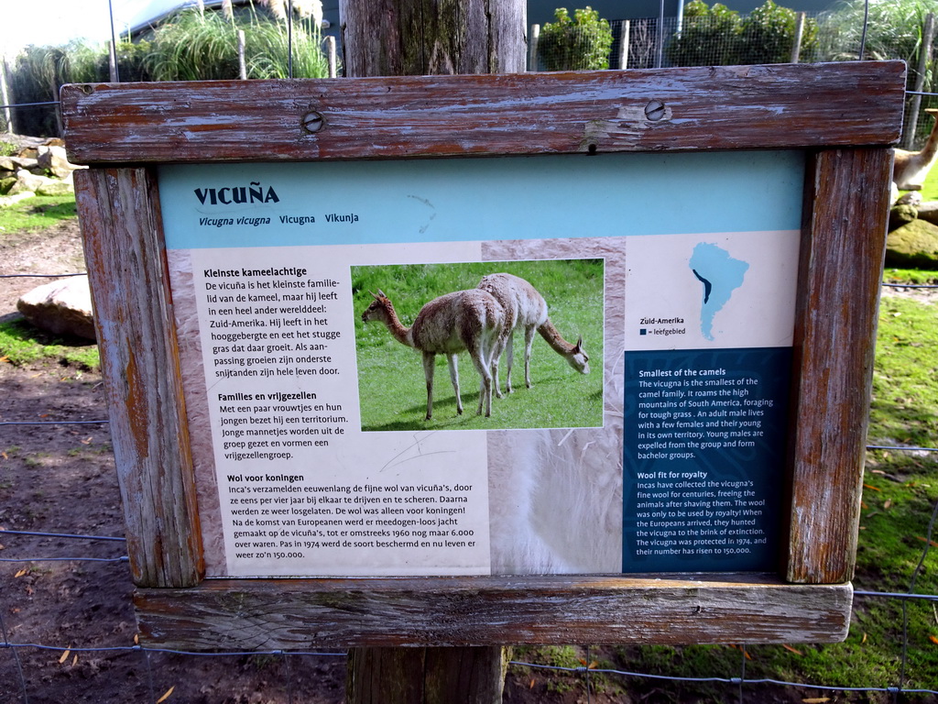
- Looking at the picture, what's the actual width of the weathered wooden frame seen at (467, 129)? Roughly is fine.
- 63 cm
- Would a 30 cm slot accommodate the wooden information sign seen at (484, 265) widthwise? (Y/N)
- N
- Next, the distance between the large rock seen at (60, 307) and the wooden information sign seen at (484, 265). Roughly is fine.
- 248 cm
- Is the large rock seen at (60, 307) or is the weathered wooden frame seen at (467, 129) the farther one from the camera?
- The large rock
